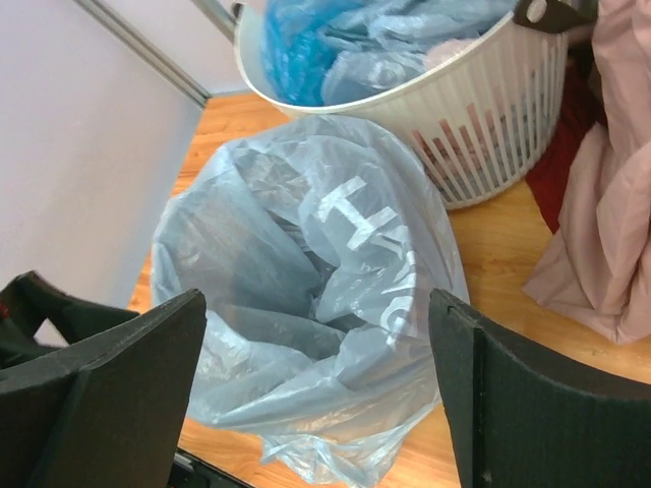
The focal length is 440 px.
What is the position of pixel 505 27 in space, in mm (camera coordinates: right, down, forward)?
(136, -163, 325)

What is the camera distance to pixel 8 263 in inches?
30.27

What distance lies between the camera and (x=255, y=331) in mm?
446

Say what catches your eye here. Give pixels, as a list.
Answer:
- bag (315, 300)

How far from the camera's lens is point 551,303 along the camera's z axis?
1.644ft

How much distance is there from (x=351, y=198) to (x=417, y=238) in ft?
0.181

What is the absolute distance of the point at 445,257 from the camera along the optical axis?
1.105 ft

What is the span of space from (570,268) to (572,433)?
506 millimetres

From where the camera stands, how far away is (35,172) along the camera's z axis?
2.591 ft

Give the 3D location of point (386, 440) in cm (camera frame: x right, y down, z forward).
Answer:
(5.1, 16.5, 36.6)

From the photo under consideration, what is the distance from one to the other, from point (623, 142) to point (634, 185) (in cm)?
18.6

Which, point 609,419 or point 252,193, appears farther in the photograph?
point 252,193

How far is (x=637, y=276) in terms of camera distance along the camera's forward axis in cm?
32.3

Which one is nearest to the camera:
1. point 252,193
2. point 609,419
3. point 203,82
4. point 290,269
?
point 609,419

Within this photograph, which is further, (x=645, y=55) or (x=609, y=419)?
(x=645, y=55)

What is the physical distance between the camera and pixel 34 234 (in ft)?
2.620

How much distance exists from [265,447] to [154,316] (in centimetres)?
34.1

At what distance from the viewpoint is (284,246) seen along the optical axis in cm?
46.2
